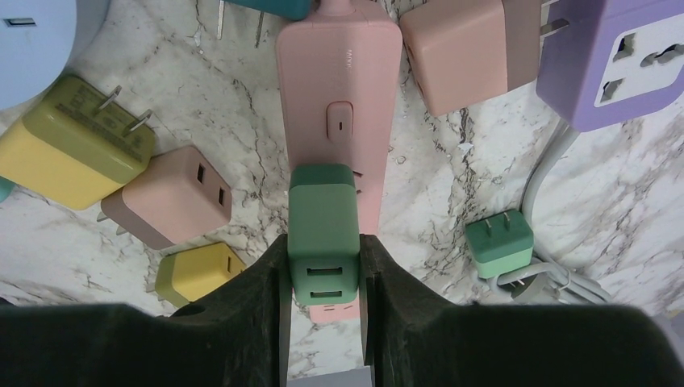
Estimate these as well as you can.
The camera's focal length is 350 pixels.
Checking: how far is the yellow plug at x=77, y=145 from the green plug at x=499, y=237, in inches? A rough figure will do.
That's roughly 9 inches.
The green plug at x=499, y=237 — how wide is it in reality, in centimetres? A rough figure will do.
Something like 4 centimetres.
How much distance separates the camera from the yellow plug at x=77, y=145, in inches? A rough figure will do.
5 inches from the camera.
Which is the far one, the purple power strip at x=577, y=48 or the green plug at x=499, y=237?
That would be the green plug.
